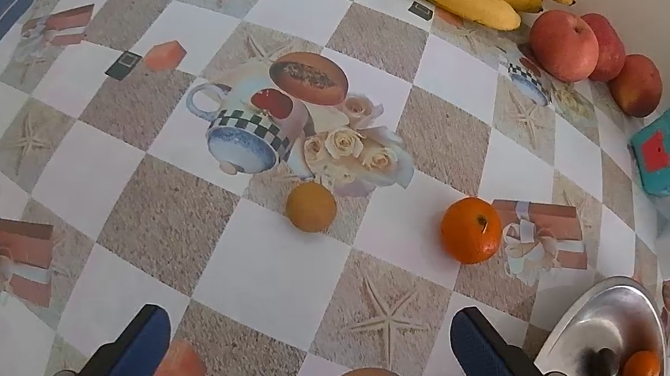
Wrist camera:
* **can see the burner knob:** nope
